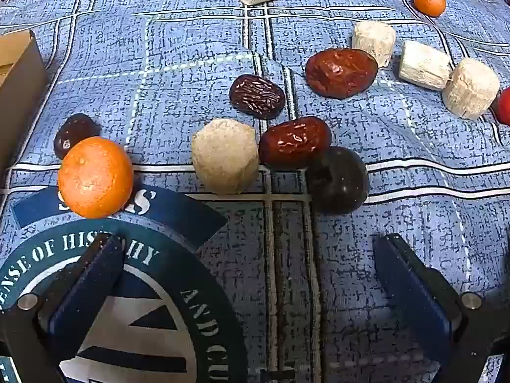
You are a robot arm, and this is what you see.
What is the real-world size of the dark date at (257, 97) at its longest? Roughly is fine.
1in
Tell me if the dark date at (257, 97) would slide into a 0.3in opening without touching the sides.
nope
